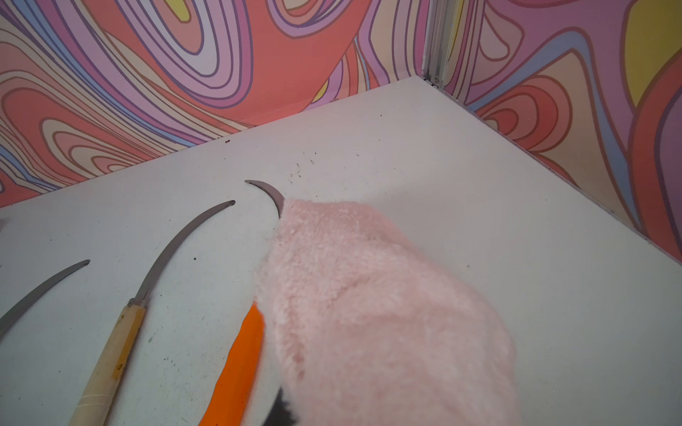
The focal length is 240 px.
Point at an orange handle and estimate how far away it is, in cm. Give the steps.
Location: (223, 413)
Edge pixels: (225, 363), (255, 375)
Apparent size = √((255 − 225)² + (375 − 363)²) = 32 px
Real size ≈ 2.8 cm
Depth = focal length × real size ÷ apparent size = 240 × 2.8 ÷ 32 = 21.0 cm
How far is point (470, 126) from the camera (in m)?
0.386
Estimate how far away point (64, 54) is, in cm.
38.0
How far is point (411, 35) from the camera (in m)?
0.497
